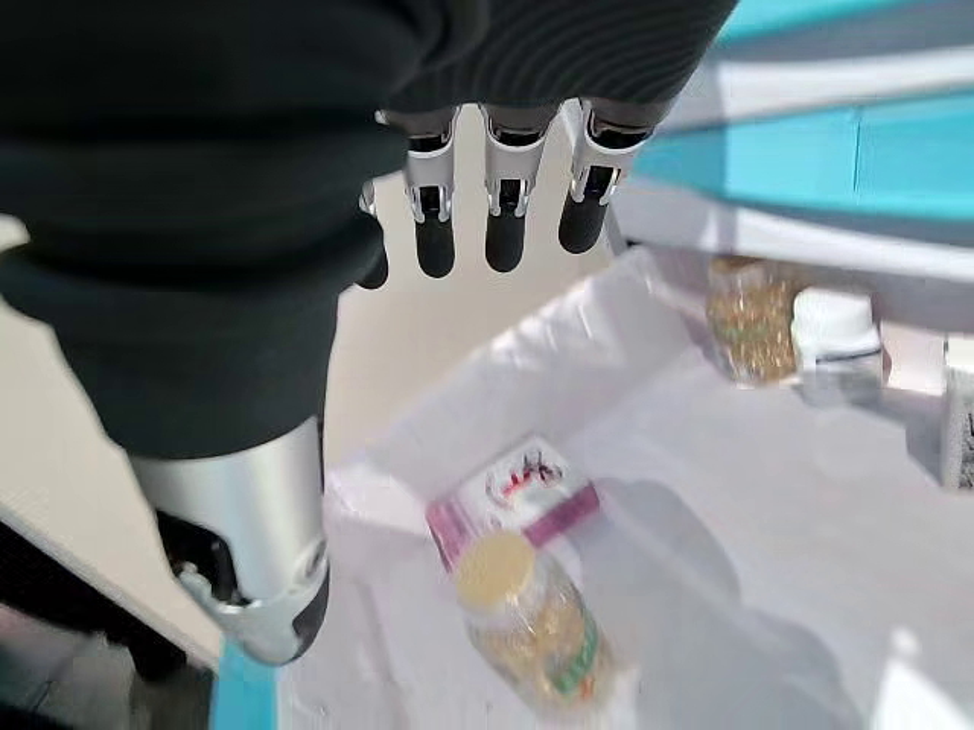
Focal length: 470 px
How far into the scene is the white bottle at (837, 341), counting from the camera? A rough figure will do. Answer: Approx. 28 cm.
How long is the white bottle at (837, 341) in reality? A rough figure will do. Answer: Approx. 7 cm.
